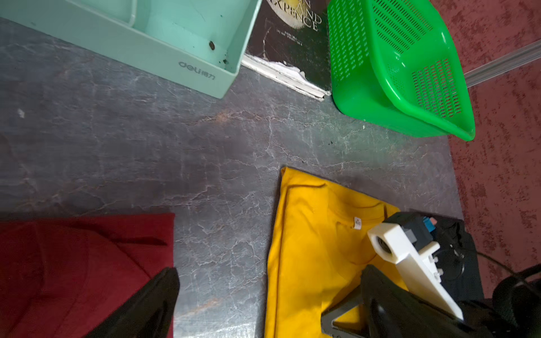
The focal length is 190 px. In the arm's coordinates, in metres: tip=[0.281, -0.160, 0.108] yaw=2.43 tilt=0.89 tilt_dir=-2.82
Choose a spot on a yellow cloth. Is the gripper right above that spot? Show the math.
Yellow cloth: pixel (320, 255)
Where the gripper would land: (211, 249)
Offset right in the picture ≈ 0.134 m
Offset up in the picture ≈ -0.014 m
Picture right, in the arm's axes = (cos(yaw), sin(yaw)) = (cos(2.43), sin(2.43)) = (-0.757, 0.653)
Picture up, in the arm's axes = (-sin(yaw), cos(yaw)) = (-0.653, -0.757)
Move = offset right × picture right + offset up × picture up = 0.134 × (-0.757, 0.653) + (-0.014) × (-0.653, -0.757) = (-0.092, 0.098) m
Goal = tip + move = (0.281, -0.160) + (-0.092, 0.098) = (0.189, -0.062) m
Length of the move = √((-0.092)² + 0.098²) = 0.134 m
Lined up (within 0.02 m)? 0.134 ≥ 0.02, so no
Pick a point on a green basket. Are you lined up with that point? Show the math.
Green basket: pixel (380, 67)
Where the gripper would land: (211, 249)
Offset right in the picture ≈ 0.152 m
Offset up in the picture ≈ 0.185 m
Picture right, in the arm's axes = (cos(yaw), sin(yaw)) = (cos(2.43), sin(2.43)) = (-0.757, 0.653)
Picture up, in the arm's axes = (-sin(yaw), cos(yaw)) = (-0.653, -0.757)
Move = offset right × picture right + offset up × picture up = 0.152 × (-0.757, 0.653) + 0.185 × (-0.653, -0.757) = (-0.236, -0.041) m
Goal = tip + move = (0.281, -0.160) + (-0.236, -0.041) = (0.045, -0.201) m
Length of the move = √((-0.236)² + (-0.041)²) = 0.240 m
Lined up (within 0.02 m)? 0.240 ≥ 0.02, so no
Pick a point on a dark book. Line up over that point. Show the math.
Dark book: pixel (288, 44)
Where the gripper would land: (211, 249)
Offset right in the picture ≈ 0.080 m
Offset up in the picture ≈ 0.244 m
Picture right, in the arm's axes = (cos(yaw), sin(yaw)) = (cos(2.43), sin(2.43)) = (-0.757, 0.653)
Picture up, in the arm's axes = (-sin(yaw), cos(yaw)) = (-0.653, -0.757)
Move = offset right × picture right + offset up × picture up = 0.080 × (-0.757, 0.653) + 0.244 × (-0.653, -0.757) = (-0.220, -0.132) m
Goal = tip + move = (0.281, -0.160) + (-0.220, -0.132) = (0.061, -0.292) m
Length of the move = √((-0.220)² + (-0.132)²) = 0.257 m
Lined up already (within 0.02 m)? 0.257 ≥ 0.02, so no
